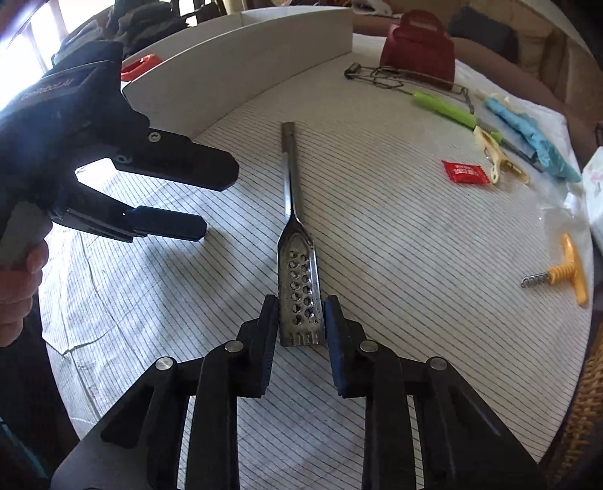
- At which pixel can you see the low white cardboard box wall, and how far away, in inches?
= [241, 53], 8 in
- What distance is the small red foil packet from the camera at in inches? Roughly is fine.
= 6
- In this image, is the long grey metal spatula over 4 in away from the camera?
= yep
